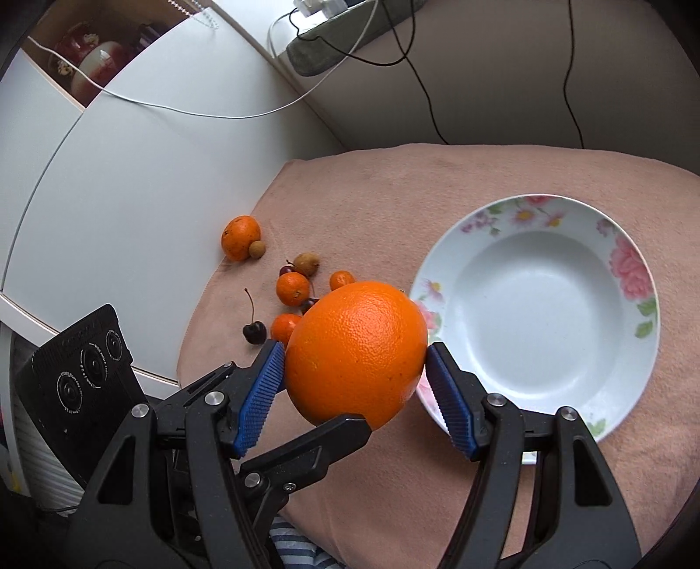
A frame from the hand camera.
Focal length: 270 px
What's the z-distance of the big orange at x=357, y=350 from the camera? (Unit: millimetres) 100mm
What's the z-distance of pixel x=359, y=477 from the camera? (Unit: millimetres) 166mm
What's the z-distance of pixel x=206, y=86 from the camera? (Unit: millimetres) 333mm
